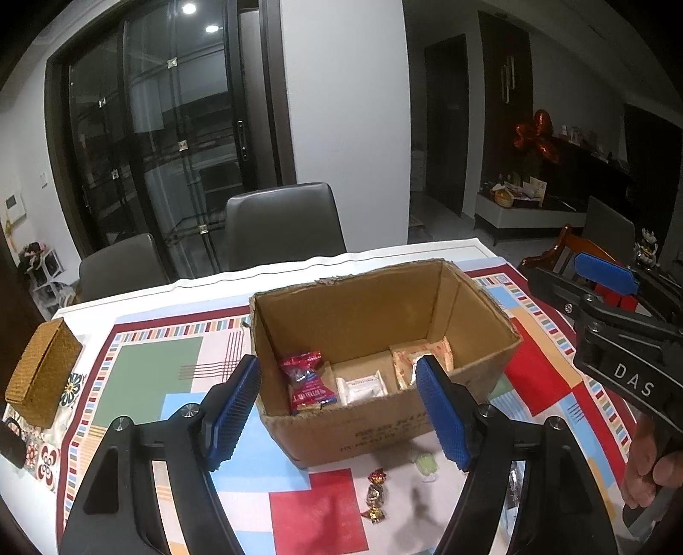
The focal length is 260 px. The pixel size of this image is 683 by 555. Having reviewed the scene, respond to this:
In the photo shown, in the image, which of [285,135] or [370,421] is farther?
[285,135]

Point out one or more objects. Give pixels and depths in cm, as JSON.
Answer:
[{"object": "red packet", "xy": [304, 379], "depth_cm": 30.1}, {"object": "white packet", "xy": [362, 385], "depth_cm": 30.3}, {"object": "worktop", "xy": [141, 376], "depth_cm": 34.9}]

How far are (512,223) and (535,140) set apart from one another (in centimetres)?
90.3

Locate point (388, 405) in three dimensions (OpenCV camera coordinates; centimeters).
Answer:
(3.6, 8.3, 17.4)

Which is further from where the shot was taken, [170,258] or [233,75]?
[170,258]

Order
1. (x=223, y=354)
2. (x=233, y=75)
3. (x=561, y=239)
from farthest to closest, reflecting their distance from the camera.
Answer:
(x=233, y=75) > (x=561, y=239) > (x=223, y=354)

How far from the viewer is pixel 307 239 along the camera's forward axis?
831 mm

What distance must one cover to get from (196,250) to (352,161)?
1050mm

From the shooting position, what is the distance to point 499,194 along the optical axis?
1816 millimetres

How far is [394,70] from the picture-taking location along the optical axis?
0.895 m

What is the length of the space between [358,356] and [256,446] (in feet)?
0.606

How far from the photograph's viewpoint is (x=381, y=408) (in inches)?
6.92

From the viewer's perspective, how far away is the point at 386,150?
3.771 feet

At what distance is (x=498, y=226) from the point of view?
6.279ft

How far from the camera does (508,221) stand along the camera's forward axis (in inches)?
73.99

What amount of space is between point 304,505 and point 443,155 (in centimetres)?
330.2

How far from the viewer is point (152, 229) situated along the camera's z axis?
125.8 cm

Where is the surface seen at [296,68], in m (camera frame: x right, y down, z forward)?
(-0.183, -0.983, 0.845)
